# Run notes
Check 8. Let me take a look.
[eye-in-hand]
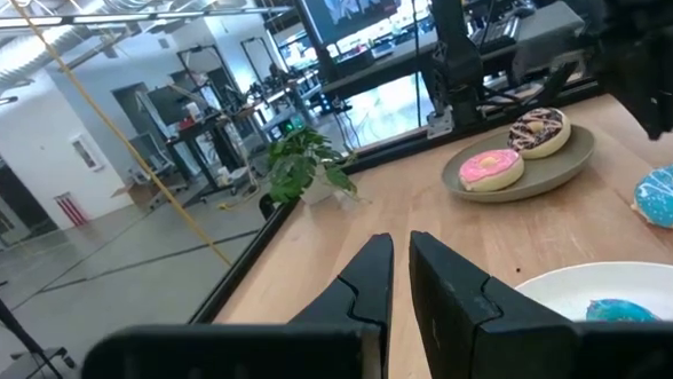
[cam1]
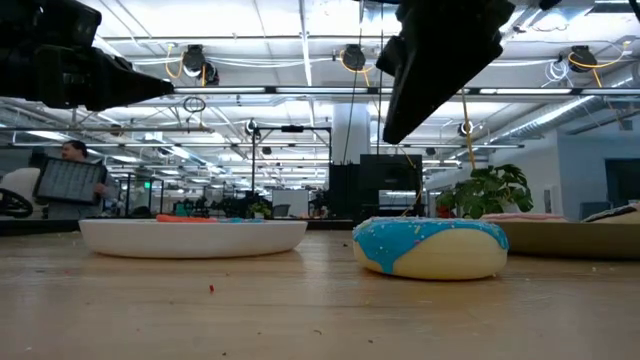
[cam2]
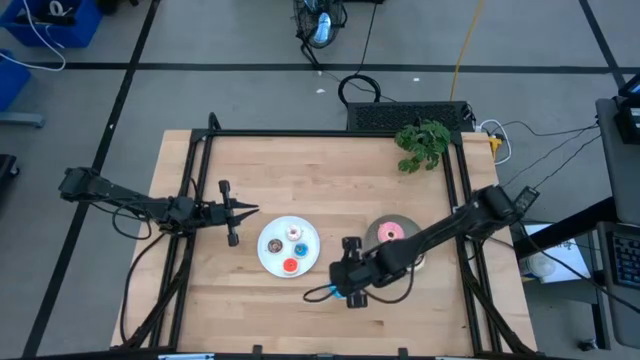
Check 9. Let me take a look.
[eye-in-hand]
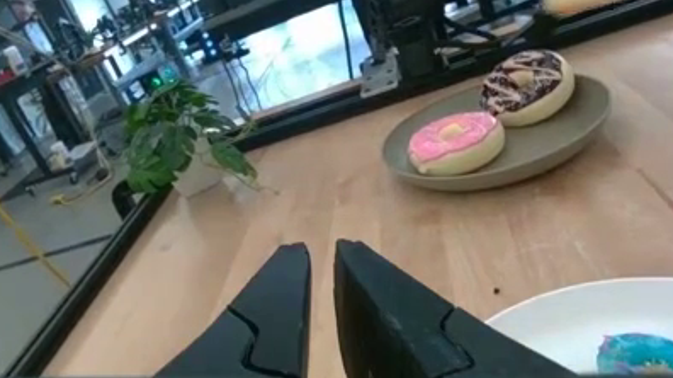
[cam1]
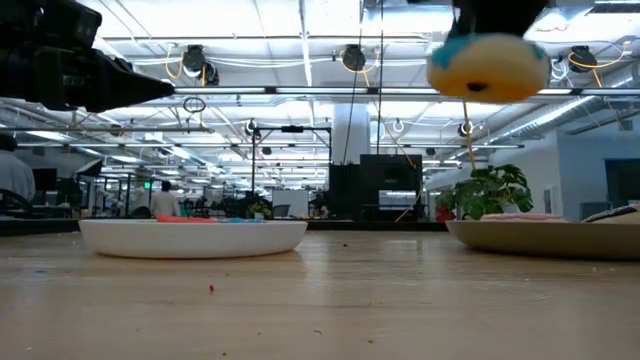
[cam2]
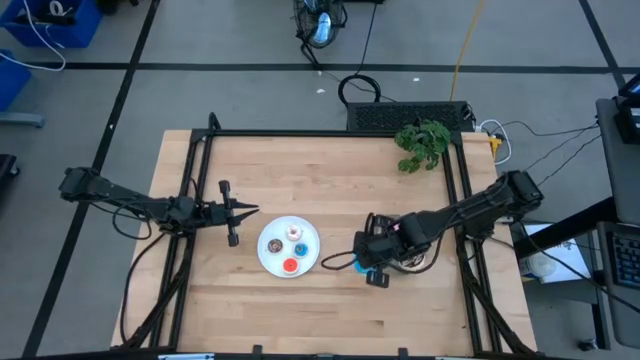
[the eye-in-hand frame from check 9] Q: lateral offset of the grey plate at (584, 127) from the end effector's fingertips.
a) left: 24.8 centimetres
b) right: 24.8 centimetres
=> b)
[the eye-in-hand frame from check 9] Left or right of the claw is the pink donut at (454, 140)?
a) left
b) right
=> b)
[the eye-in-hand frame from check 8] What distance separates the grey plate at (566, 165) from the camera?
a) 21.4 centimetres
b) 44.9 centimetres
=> b)
